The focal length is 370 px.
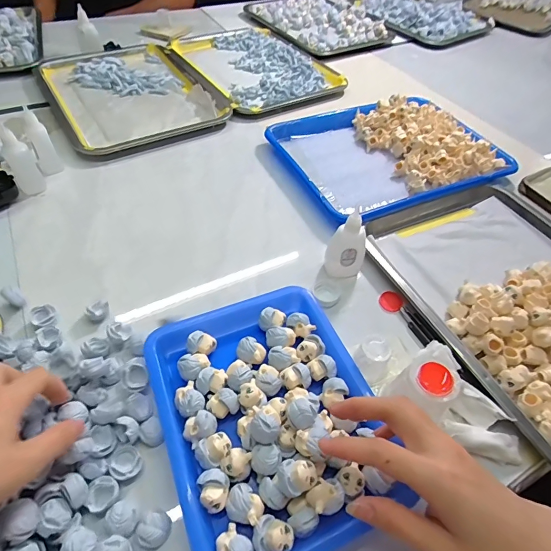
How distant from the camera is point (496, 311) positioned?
1.243 feet

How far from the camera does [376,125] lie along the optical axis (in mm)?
603

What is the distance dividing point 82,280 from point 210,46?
67.5 centimetres

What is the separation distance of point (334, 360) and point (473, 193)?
36.1 centimetres

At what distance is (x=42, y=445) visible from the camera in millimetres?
236

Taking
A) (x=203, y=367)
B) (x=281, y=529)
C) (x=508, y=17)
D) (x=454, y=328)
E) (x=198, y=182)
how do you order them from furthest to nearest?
(x=508, y=17) → (x=198, y=182) → (x=454, y=328) → (x=203, y=367) → (x=281, y=529)

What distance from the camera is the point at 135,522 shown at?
0.891 feet

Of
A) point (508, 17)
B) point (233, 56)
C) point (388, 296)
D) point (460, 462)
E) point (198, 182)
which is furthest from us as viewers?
point (508, 17)

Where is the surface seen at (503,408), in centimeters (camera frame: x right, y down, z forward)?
(20.2, 11.8, 32.9)

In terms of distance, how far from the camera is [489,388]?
0.341m

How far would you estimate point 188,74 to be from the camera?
0.728 meters

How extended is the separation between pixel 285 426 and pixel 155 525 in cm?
11.5

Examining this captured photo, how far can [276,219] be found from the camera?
503mm

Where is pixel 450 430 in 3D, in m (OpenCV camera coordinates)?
(0.146, 0.129, 0.309)

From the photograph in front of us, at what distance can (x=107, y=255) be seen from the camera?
449mm

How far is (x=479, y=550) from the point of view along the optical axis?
8.24 inches

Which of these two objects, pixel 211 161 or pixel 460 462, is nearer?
pixel 460 462

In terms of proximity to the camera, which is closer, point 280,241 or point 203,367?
point 203,367

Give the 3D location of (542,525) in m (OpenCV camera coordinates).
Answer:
(0.162, 0.152, 0.226)

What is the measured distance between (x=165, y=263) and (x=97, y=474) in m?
0.235

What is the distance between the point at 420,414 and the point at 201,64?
2.627ft

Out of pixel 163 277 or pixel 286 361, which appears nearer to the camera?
pixel 286 361

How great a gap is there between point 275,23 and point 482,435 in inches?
38.54
